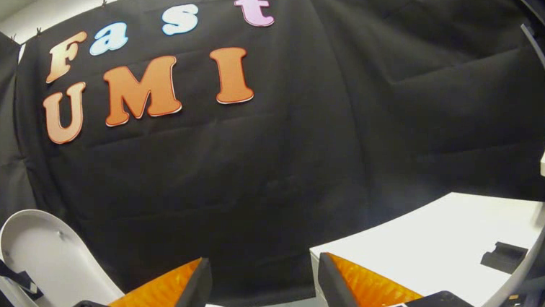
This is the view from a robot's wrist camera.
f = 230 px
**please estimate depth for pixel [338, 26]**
Around 116.9 cm.

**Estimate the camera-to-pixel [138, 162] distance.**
Around 104.5 cm.

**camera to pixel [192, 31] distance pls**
Around 110.2 cm.

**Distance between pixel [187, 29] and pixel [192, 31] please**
Around 3.6 cm.

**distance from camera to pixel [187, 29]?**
Around 109.6 cm.

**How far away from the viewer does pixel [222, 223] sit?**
Around 113.2 cm.

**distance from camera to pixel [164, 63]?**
Around 106.5 cm.

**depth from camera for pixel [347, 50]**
Around 118.1 cm.

